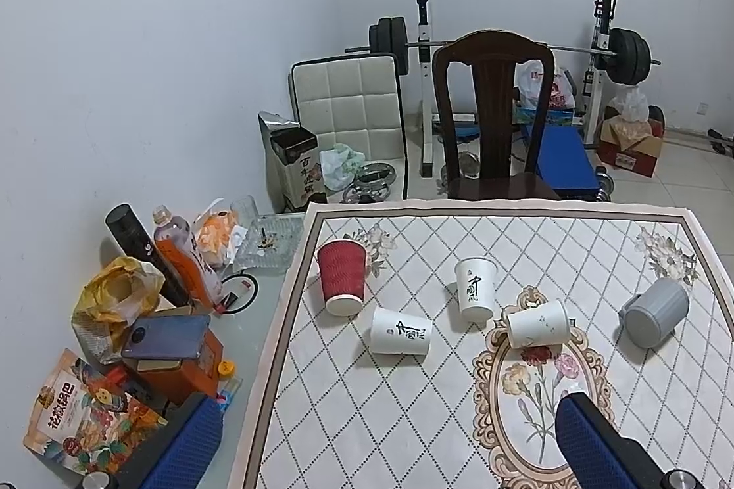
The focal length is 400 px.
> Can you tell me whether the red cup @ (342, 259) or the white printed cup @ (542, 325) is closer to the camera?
The white printed cup.
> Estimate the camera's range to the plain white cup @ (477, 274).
63.9 cm.
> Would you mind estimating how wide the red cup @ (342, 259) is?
7.4 cm.
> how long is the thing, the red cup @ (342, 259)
13.3 cm.
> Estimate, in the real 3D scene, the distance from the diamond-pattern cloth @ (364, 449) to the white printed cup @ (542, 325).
31.7 cm.
